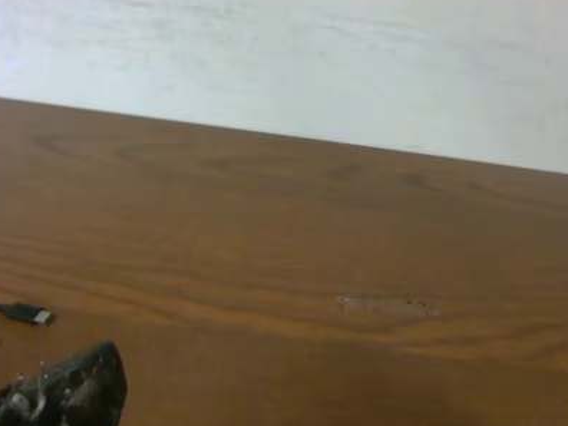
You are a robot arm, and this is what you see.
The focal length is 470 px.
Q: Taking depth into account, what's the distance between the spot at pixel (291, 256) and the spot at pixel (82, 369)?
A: roughly 31.6cm
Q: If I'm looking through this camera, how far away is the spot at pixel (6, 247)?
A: roughly 38.8cm
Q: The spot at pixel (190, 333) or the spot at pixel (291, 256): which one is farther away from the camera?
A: the spot at pixel (291, 256)
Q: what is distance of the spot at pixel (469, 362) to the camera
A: roughly 30.7cm
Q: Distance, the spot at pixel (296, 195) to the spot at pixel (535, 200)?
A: roughly 28.2cm
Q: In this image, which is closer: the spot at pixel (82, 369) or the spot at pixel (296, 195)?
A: the spot at pixel (82, 369)
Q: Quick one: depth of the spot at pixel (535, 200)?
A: roughly 51.2cm
